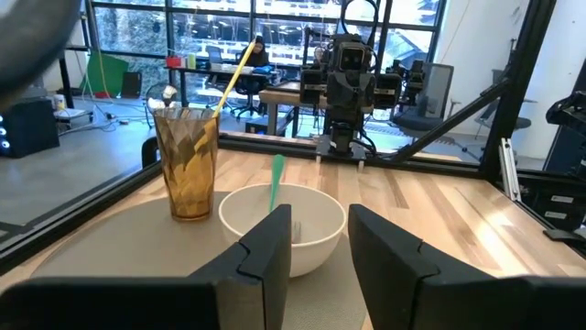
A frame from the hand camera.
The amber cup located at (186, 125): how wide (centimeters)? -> about 7.2 cm
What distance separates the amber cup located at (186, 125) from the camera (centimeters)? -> about 38.8 cm
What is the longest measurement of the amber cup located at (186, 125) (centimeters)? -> about 16.6 cm
